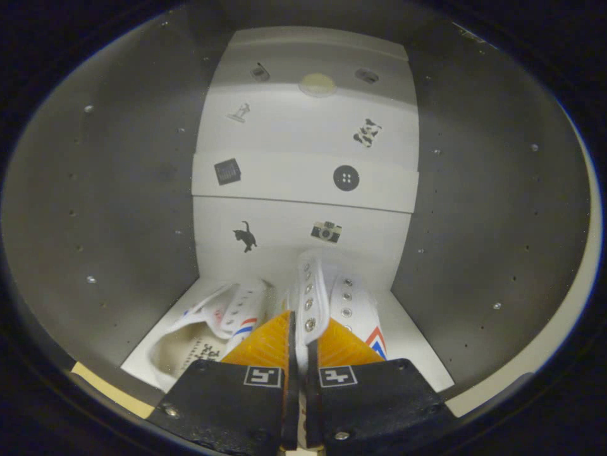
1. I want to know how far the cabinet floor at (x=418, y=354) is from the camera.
17.9 cm from the camera.
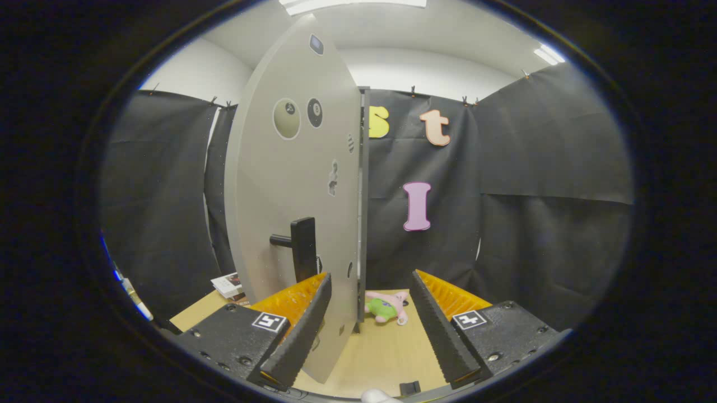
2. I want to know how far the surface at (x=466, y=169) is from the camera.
92.2 cm from the camera.
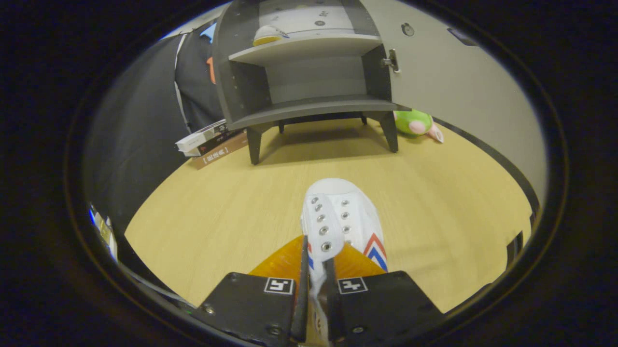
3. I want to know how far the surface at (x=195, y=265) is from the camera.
13.5 cm from the camera.
